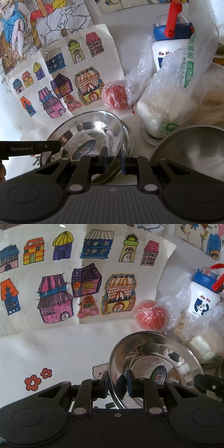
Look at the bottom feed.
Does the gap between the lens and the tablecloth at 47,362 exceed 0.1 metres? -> yes
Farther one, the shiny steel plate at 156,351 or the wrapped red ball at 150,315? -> wrapped red ball
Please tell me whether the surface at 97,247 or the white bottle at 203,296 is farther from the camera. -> white bottle at 203,296
